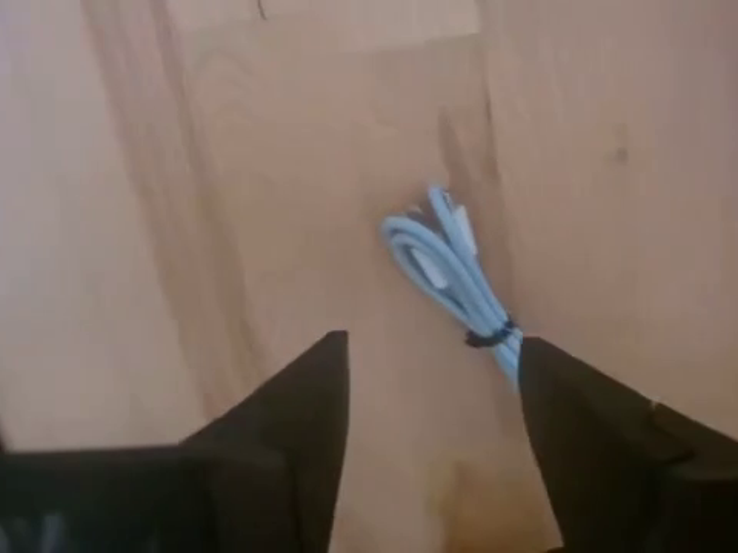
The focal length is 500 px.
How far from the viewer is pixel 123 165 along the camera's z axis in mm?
164

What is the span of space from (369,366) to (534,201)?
0.279 feet

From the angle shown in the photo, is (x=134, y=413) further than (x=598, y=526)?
Yes

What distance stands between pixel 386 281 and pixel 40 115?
121 mm

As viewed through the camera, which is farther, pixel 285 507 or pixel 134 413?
pixel 134 413

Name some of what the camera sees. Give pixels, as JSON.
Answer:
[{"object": "bundled pale-blue cable", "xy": [449, 277]}]

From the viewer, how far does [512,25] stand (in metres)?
0.16

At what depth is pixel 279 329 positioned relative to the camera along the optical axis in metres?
0.18

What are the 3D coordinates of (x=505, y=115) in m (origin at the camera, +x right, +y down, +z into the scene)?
(0.047, -0.055, 0.169)

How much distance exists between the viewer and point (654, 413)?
0.226 feet

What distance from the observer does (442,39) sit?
0.16 metres

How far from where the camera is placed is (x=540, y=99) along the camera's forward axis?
6.64 inches

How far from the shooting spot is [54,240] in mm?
168

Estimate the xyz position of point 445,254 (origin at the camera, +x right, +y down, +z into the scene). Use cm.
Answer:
(2.6, -0.7, 16.5)

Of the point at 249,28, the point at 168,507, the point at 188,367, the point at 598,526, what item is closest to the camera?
the point at 168,507

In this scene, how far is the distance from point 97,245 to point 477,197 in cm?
12.9

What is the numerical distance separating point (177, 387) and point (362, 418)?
0.224 feet

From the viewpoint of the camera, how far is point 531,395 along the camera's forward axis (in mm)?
97
